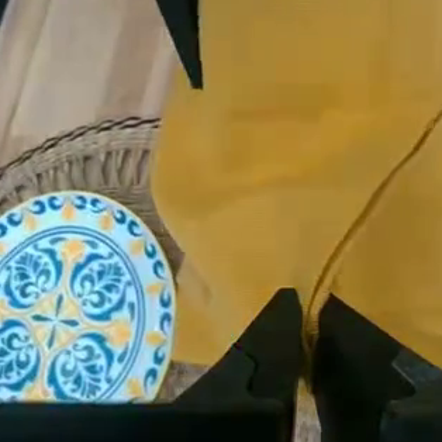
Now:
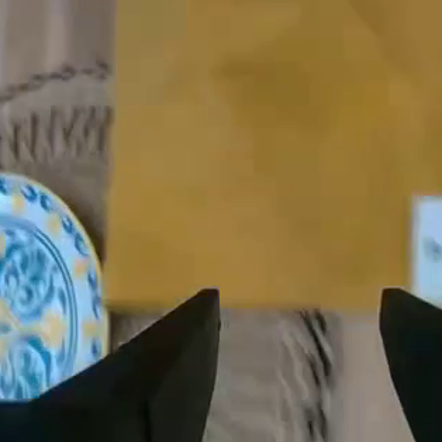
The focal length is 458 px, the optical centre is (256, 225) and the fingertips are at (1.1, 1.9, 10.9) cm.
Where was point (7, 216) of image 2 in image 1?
[93, 229]
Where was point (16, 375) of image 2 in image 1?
[77, 363]
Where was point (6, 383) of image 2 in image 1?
[67, 368]
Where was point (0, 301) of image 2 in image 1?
[73, 300]
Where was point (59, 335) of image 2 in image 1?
[124, 339]
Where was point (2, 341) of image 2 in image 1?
[68, 333]
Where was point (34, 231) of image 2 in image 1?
[115, 248]
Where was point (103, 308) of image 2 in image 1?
[170, 325]
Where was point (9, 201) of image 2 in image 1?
[97, 218]
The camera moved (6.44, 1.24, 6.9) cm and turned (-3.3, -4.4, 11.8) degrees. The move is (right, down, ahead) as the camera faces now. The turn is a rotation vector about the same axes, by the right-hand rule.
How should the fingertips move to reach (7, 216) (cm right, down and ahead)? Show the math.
Match in image 1: (93, 229)
Lens distortion: small
Corrected for the turn = (93, 229) rotated by (3.3, 4.4, -11.8) degrees = (133, 232)
Parallax in x = 133 - 7 = 126 px
Pixels from centre = 133 - 256 = -123 px
Depth = (focal length · move right - pixels from centre · move ahead) / parallax = (458 · 6.44 - (-123) · 6.9) / 126 = (2949.52 - (-848.7)) / 126 = 3798.22 / 126 = 30.1 cm
Right of the camera = (x - centre x) · depth / focal length = (7 - 256) · 30.1 / 458 = -16.4 cm
Down from the camera = (y - centre y) · depth / focal length = (216 - 225) · 30.1 / 458 = -0.6 cm
From the fingertips = (right, down, depth) - fingertips = (-16.4, -0.6, 30.1) - (1.1, 1.9, 10.9) = (-17.5, -2.5, 19.2) cm
Between the fingers? no
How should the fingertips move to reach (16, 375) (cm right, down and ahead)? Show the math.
Match in image 1: (77, 363)
Lens distortion: small
Corrected for the turn = (77, 363) rotated by (3.3, 4.4, -11.8) degrees = (147, 361)
Parallax in x = 147 - 16 = 131 px
Pixels from centre = 147 - 256 = -109 px
Depth = (focal length · move right - pixels from centre · move ahead) / parallax = (458 · 6.44 - (-109) · 6.9) / 131 = (2949.52 - (-752.1)) / 131 = 3701.62 / 131 = 28.3 cm
Right of the camera = (x - centre x) · depth / focal length = (16 - 256) · 28.3 / 458 = -14.8 cm
Down from the camera = (y - centre y) · depth / focal length = (375 - 225) · 28.3 / 458 = 9.3 cm
From the fingertips = (right, down, depth) - fingertips = (-14.8, 9.3, 28.3) - (1.1, 1.9, 10.9) = (-15.9, 7.4, 17.4) cm
Between the fingers? no
